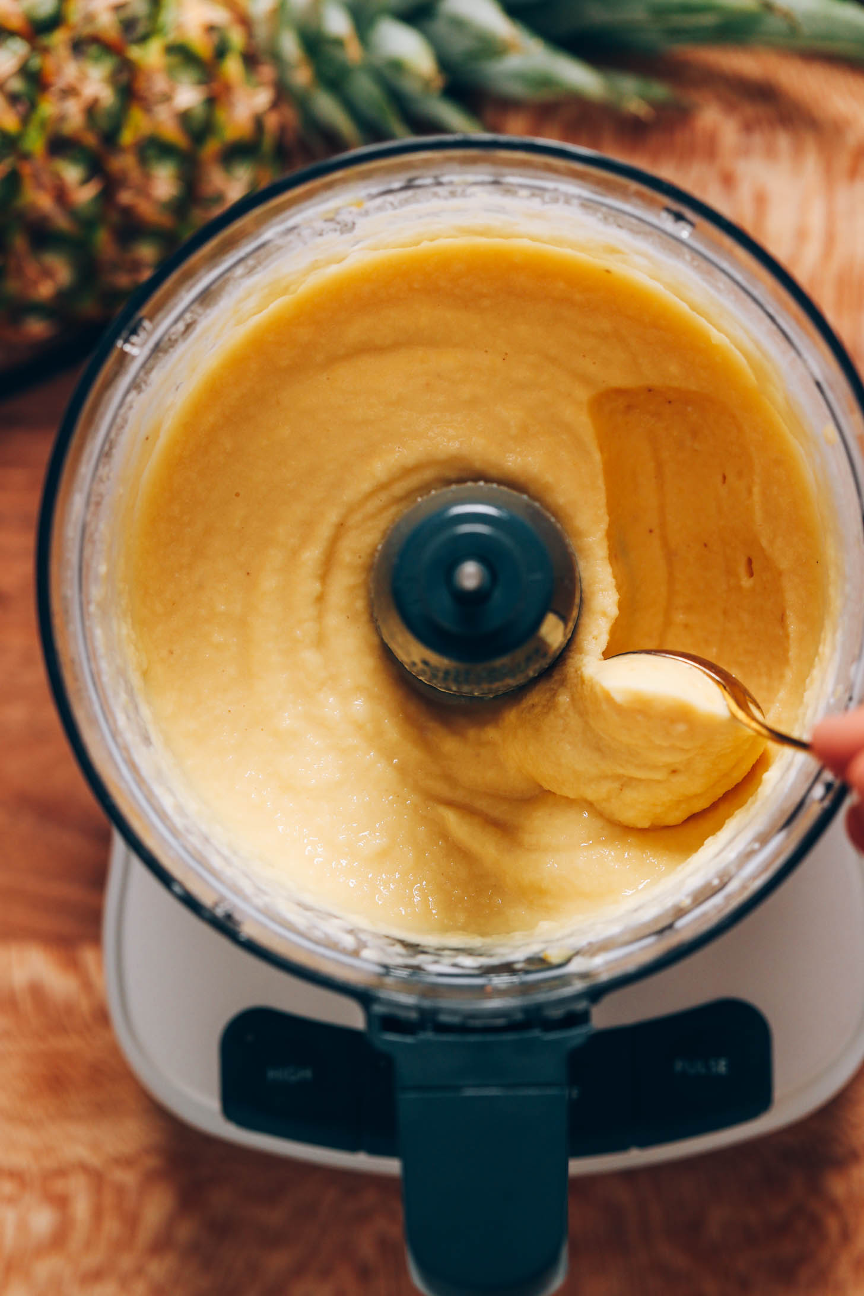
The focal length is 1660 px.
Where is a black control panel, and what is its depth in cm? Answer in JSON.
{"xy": [601, 1081], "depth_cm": 41.7}
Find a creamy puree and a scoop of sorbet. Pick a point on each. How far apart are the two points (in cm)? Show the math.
Creamy puree: pixel (321, 523), depth ≈ 39.4 cm
Scoop of sorbet: pixel (644, 742), depth ≈ 36.4 cm
Difference across the image ≈ 8.8 cm
Depth difference = 39.4 − 36.4 = 3.0 cm
Total distance = √(difference across the image² + depth difference²) = √(8.8² + 3.0²) = 9.3 cm
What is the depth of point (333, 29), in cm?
42.3
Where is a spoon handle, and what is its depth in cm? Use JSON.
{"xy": [765, 727], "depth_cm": 34.6}
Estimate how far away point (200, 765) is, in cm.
38.7
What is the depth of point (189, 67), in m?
0.42
